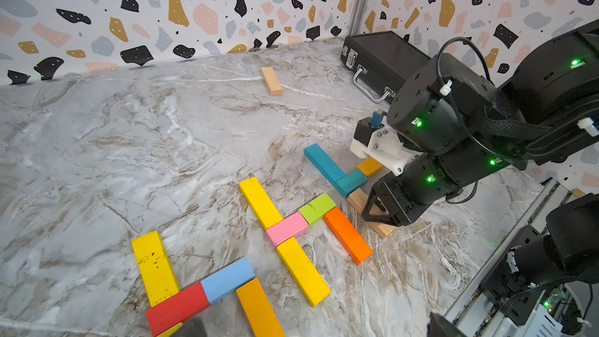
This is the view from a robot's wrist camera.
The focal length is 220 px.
Measured along the approach axis, the fingertips are short of the short pink block seen at (291, 227) by 9 inches.
In the pointing direction, the distance still to close between the jaws and the long teal block seen at (320, 159) is 14 inches.
The gap from the gripper tips to the long yellow wooden block seen at (313, 287) is around 8 inches.
The lateral correction needed for the short pink block seen at (291, 227) is to the left.
The fingertips would draw even with the long orange block seen at (338, 223) after a forward move of 9 inches.
